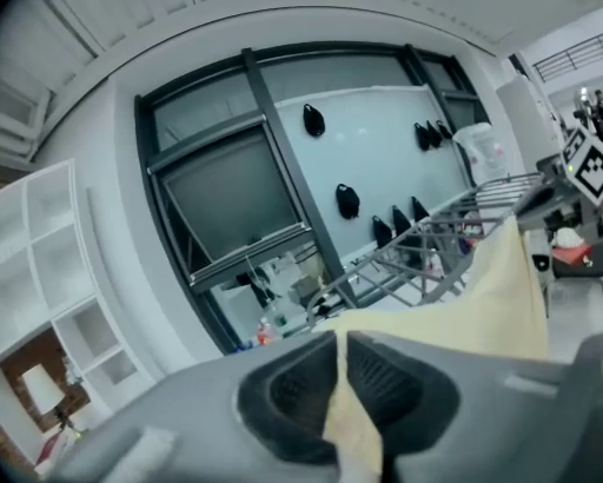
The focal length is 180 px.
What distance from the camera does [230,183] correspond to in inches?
47.27

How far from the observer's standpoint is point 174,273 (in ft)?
3.27

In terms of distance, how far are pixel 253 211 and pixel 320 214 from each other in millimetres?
496

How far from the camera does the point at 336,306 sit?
127.8cm

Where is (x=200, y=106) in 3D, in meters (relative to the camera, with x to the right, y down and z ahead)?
(-0.817, -1.017, 1.131)

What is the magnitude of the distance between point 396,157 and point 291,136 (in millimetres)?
820

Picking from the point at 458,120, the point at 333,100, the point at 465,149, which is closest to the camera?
the point at 465,149

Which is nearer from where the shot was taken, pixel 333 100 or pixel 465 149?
pixel 465 149

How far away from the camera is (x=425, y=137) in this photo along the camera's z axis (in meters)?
1.16

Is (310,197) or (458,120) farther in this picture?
(458,120)

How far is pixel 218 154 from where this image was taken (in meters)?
1.11

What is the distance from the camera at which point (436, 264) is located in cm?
105.1

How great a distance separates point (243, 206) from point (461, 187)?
6.501ft

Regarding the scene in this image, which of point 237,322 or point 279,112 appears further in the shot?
point 237,322

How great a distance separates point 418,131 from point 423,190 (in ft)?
1.77

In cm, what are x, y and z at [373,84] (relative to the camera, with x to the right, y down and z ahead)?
(58.7, -144.8, 120.6)

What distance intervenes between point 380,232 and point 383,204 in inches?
8.85

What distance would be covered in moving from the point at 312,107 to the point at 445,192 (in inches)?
53.08

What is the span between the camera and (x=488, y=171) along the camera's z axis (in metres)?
0.74

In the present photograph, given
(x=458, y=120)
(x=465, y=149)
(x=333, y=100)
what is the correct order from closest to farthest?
(x=465, y=149) → (x=333, y=100) → (x=458, y=120)

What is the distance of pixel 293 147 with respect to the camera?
1136 mm

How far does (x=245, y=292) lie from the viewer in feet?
4.30

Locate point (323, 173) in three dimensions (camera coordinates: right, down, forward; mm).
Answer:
(138, -463, 1160)
